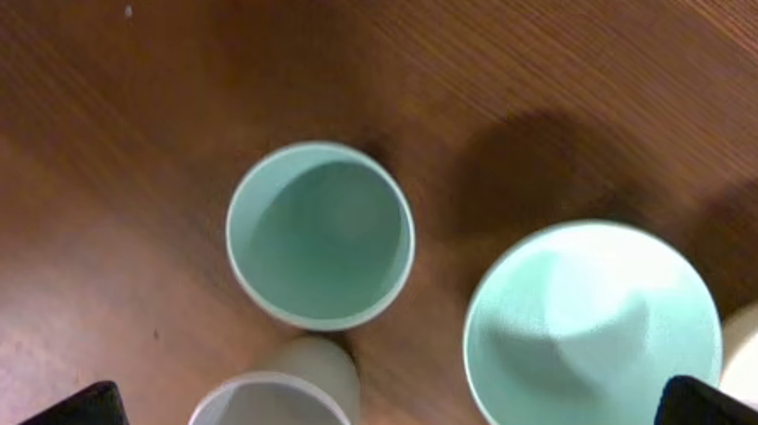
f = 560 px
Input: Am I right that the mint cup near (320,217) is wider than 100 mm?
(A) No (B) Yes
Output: (A)
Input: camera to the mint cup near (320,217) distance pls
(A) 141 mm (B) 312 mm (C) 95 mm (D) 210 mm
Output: (B)
